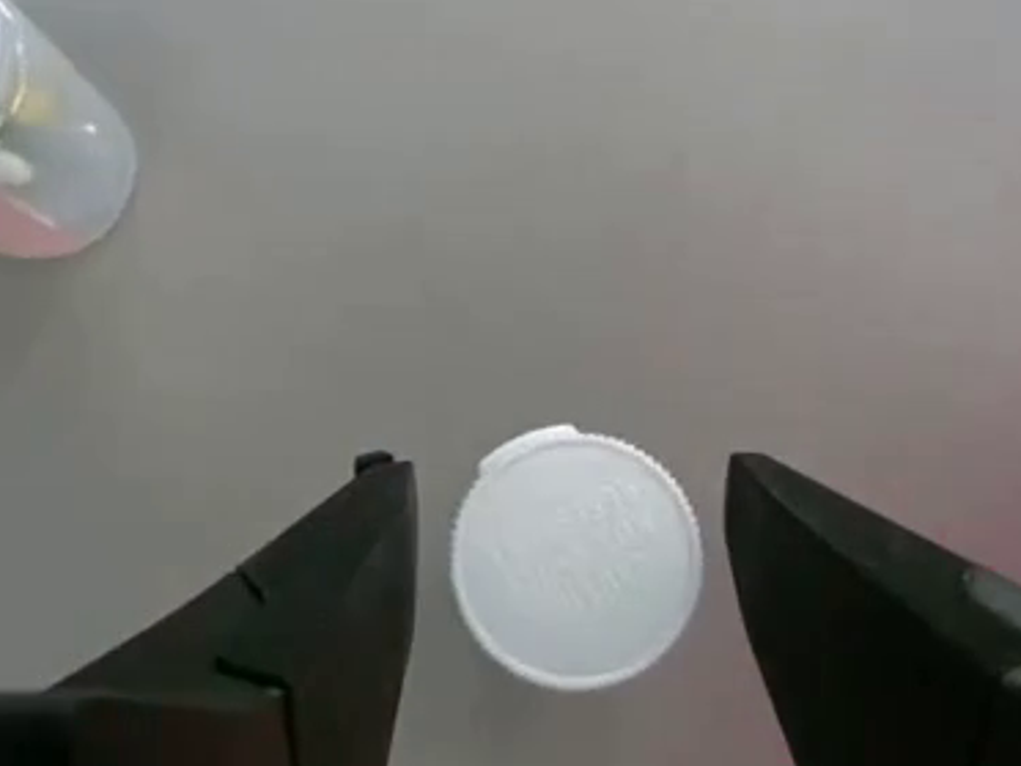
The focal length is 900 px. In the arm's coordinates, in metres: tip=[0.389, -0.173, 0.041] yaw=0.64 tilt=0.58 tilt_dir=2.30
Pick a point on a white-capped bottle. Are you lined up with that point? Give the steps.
White-capped bottle: pixel (577, 558)
Spot straight below the gripper: (597, 512)
Offset right in the image ≈ -0.003 m
Offset up in the image ≈ -0.005 m
Image right, in the arm's axes = (cos(yaw), sin(yaw)) = (cos(0.64), sin(0.64)) = (0.802, 0.597)
Image up, in the arm's axes = (-sin(yaw), cos(yaw)) = (-0.597, 0.802)
Move = offset right × image right + offset up × image up = -0.003 × (0.802, 0.597) + (-0.005) × (-0.597, 0.802) = (0.001, -0.006) m
Goal = tip + move = (0.389, -0.173) + (0.001, -0.006) = (0.390, -0.179) m
Distance to move = √(0.001² + (-0.006)²) = 0.006 m
Lined up (within 0.02 m)? 0.006 < 0.02, so yes
